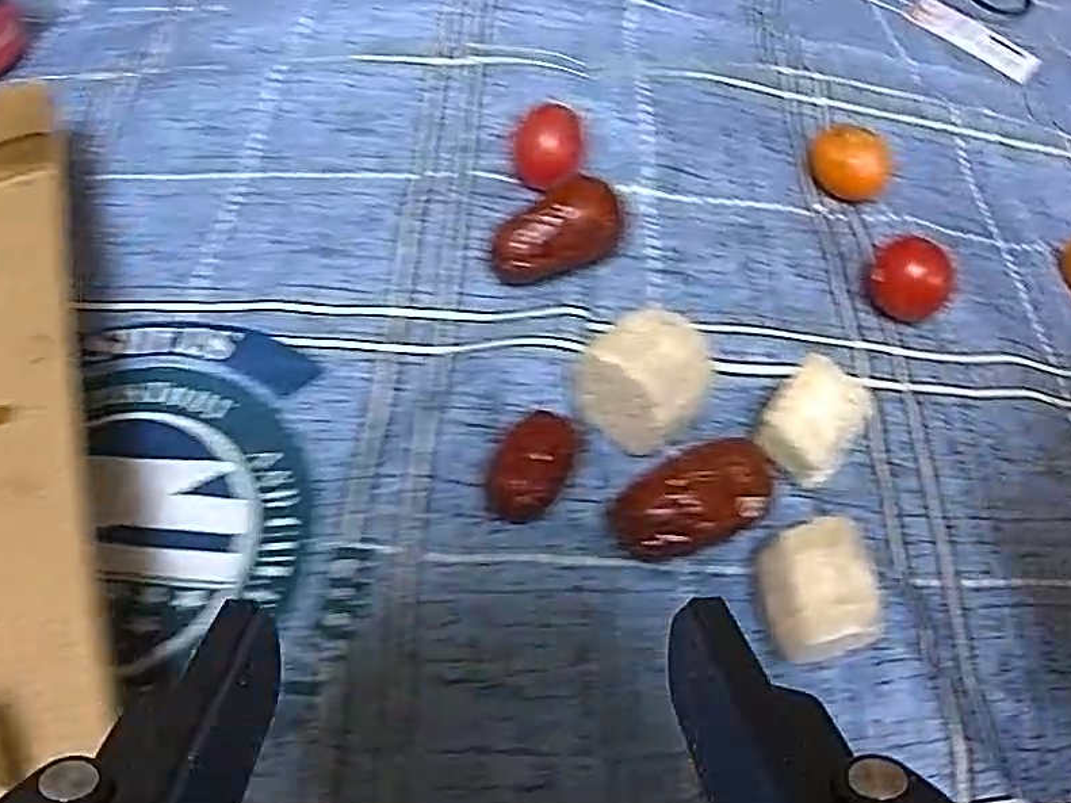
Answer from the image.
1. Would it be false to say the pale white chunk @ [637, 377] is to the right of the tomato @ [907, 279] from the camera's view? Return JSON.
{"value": "yes"}
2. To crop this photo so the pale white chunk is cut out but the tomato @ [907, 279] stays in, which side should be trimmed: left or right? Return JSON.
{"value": "left"}
